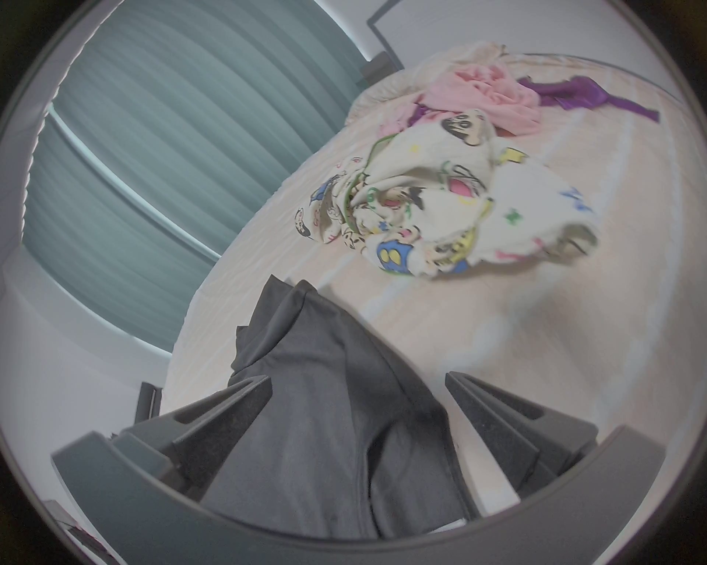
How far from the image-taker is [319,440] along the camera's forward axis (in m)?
0.116

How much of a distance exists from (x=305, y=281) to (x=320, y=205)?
0.100 meters

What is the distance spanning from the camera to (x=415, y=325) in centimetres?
12.8

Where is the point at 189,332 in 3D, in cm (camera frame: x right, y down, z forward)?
(-71.9, 21.6, 66.4)

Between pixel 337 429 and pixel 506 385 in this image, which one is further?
pixel 337 429

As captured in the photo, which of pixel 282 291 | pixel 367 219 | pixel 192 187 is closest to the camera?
pixel 367 219

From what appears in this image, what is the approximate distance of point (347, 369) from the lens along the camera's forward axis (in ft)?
0.413

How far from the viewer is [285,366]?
16.9 cm

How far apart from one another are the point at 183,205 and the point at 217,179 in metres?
0.317

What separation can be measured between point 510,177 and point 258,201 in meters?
1.472

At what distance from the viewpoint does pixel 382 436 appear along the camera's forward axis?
8.9cm

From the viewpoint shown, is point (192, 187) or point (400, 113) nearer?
point (400, 113)

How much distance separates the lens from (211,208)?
3.648 ft

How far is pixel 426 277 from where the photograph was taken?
0.465ft

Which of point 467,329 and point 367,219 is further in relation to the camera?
point 367,219

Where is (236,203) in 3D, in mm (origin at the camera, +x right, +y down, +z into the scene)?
(-826, -565, 1168)

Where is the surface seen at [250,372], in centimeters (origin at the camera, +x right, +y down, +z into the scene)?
(-12.2, 10.6, 19.7)

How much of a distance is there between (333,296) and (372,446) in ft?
0.453

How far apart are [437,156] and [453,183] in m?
0.026

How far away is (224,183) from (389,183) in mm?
1412

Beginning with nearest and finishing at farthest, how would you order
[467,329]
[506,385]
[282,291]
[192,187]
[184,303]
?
[506,385] < [467,329] < [282,291] < [192,187] < [184,303]

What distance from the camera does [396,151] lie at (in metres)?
0.139

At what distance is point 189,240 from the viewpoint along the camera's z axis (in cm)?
115.6
